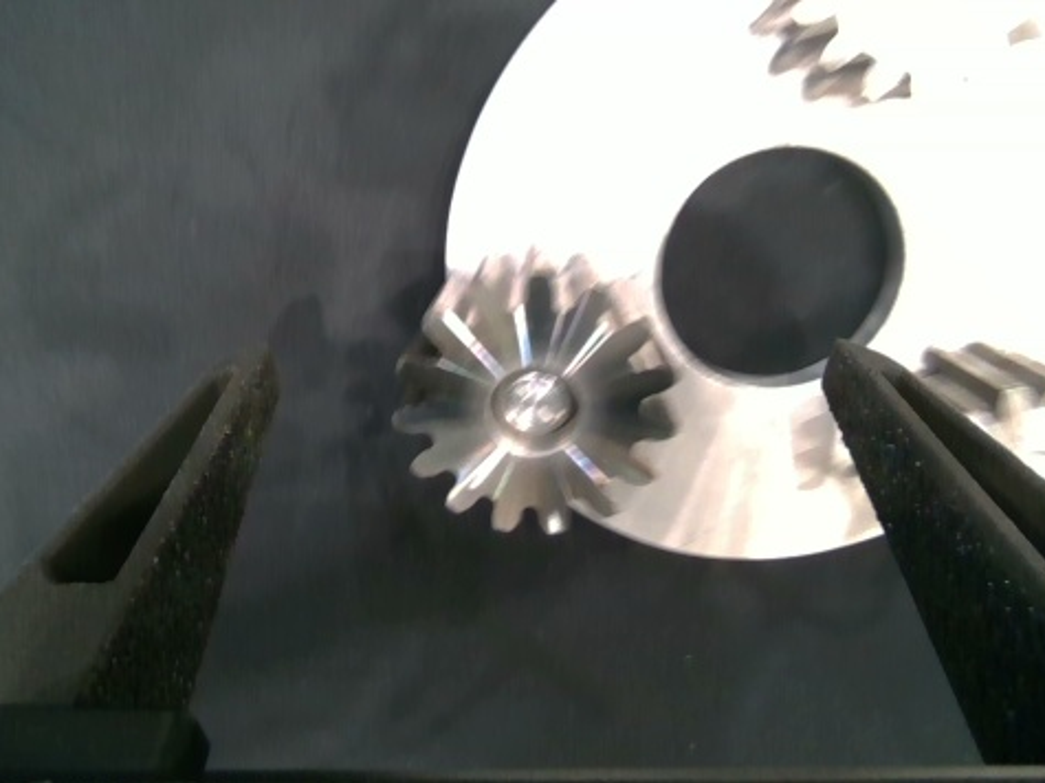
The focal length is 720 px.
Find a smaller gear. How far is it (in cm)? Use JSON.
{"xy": [531, 375], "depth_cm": 11.6}
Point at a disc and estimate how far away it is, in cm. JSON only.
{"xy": [1010, 155], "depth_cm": 13.4}
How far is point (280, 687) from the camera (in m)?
0.200
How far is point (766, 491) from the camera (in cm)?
16.5
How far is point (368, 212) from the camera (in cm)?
15.2
